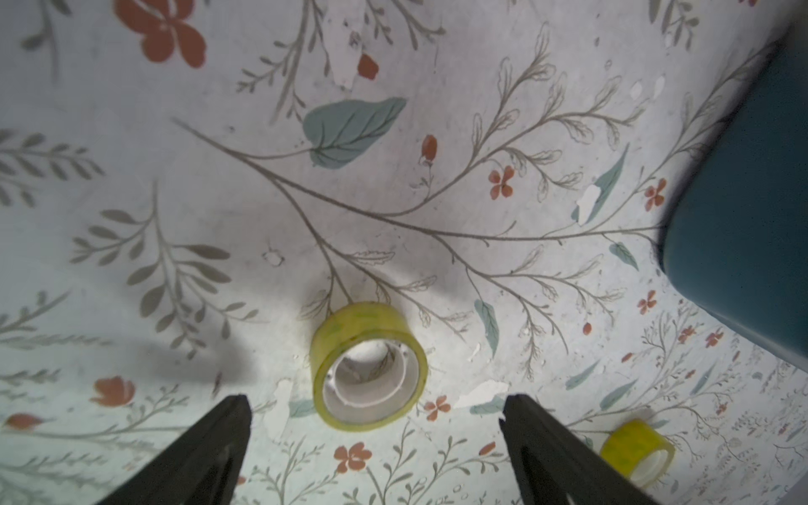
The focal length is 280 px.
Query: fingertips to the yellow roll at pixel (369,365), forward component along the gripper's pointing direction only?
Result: 2.4 cm
